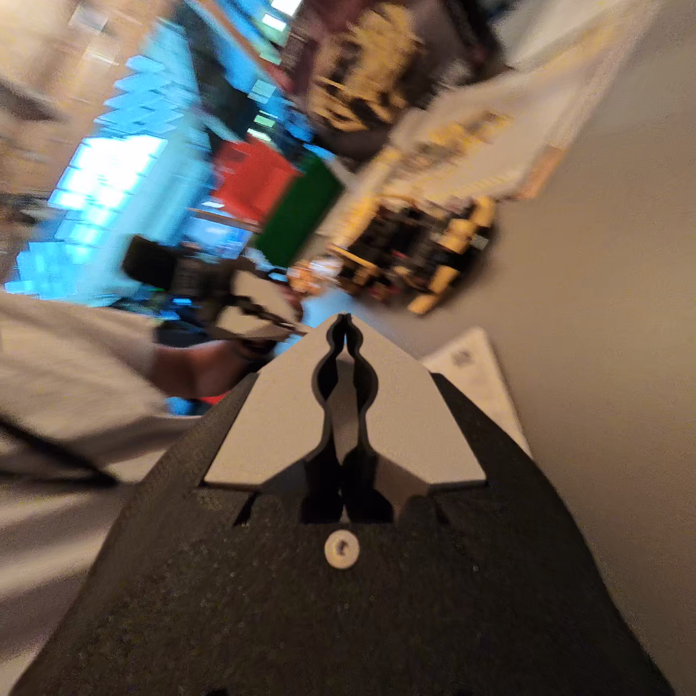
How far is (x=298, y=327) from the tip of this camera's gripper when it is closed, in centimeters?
10.4

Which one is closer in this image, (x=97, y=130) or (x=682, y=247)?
(x=682, y=247)

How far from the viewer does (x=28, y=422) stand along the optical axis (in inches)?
9.87

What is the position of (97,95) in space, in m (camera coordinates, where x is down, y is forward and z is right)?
(-3.412, 3.940, -3.382)

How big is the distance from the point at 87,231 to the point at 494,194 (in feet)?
21.066

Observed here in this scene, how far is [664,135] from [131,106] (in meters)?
6.467

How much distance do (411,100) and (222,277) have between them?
0.456 meters

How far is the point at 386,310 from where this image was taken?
0.314 meters

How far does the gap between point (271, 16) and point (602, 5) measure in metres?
6.731

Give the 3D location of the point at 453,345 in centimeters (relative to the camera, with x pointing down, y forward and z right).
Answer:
(-0.2, 20.3, 7.4)

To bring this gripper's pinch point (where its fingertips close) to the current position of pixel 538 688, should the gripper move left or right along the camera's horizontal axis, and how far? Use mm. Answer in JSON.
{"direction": "right", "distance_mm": 25}

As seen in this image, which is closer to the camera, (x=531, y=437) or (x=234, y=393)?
(x=234, y=393)

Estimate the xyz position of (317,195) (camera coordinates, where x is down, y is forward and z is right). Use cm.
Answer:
(-38.4, 73.3, -7.8)

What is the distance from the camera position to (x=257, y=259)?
130.9cm

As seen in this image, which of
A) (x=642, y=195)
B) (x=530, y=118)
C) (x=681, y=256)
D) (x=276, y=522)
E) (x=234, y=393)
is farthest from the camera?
(x=530, y=118)

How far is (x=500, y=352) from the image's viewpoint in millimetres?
185

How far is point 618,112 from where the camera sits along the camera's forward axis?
206 millimetres

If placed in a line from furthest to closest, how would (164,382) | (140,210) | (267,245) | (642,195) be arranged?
(140,210), (267,245), (164,382), (642,195)

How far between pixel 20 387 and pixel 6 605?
0.555ft

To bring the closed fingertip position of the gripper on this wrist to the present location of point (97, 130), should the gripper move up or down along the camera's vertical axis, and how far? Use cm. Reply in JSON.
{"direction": "up", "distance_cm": 308.2}

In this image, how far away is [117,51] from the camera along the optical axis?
3869 mm

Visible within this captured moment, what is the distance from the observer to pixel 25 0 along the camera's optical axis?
294.0cm

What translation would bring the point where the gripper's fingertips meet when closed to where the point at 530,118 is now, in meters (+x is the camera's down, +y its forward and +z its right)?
(-0.205, 0.128, 0.176)

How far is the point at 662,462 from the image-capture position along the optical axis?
0.360 ft

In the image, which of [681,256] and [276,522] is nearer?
[276,522]

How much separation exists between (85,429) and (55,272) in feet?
20.685

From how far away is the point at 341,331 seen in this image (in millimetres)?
126
